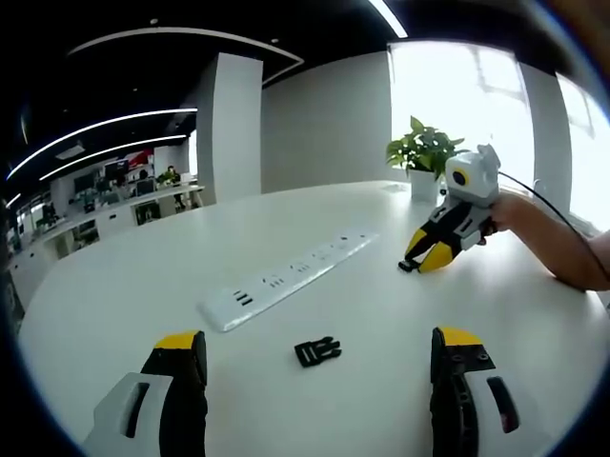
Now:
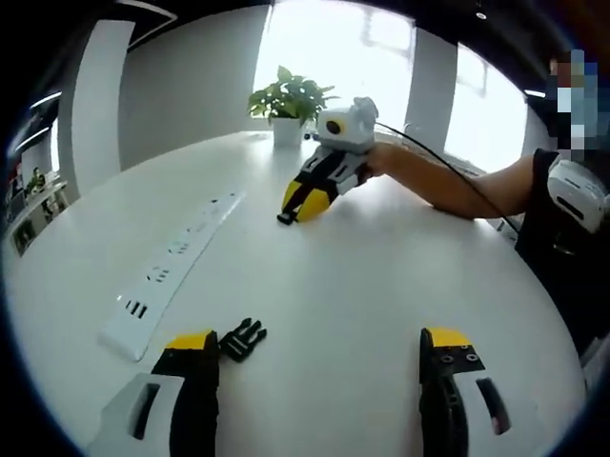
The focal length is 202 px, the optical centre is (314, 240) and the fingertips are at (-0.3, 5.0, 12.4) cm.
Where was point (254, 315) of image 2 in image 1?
[337, 337]
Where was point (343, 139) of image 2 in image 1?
[468, 191]
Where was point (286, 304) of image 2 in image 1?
[374, 337]
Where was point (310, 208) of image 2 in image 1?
[432, 261]
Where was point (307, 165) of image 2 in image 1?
[435, 214]
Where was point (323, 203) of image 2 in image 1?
[446, 257]
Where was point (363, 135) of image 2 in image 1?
[487, 187]
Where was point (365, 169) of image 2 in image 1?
[489, 225]
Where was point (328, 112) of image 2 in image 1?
[454, 161]
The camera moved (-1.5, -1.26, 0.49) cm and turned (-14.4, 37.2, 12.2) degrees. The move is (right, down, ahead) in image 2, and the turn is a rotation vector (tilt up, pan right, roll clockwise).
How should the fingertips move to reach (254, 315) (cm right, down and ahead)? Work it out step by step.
Match in image 1: (337, 337)
Lens distortion: too large to triangulate
Depth ≈ 14.1 cm
Right of the camera ≈ -4.5 cm
Down from the camera ≈ 5.7 cm
Offset = (right, down, depth) − fingertips = (-4.5, 5.7, 14.1) − (-0.3, 5.0, 12.4) = (-4.2, 0.7, 1.7) cm
If I closed now, would that point be between the fingertips? no
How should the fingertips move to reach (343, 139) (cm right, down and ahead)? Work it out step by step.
Match in image 1: (468, 191)
Lens distortion: too large to triangulate
Depth ≈ 25.1 cm
Right of the camera ≈ 4.0 cm
Down from the camera ≈ -13.9 cm
Offset = (right, down, depth) − fingertips = (4.0, -13.9, 25.1) − (-0.3, 5.0, 12.4) = (4.3, -18.9, 12.7) cm
If I closed now, would that point be between the fingertips? no
